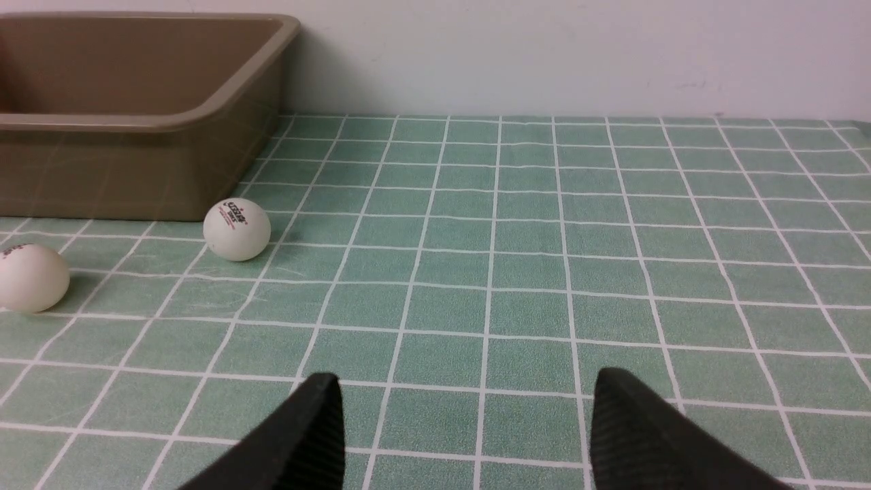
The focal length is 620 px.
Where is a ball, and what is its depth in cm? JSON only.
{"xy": [236, 229], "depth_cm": 37.6}
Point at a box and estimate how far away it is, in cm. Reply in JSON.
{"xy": [136, 123], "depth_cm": 36.1}
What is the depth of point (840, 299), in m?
0.366
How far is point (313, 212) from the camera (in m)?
0.448
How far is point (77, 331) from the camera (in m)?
0.350
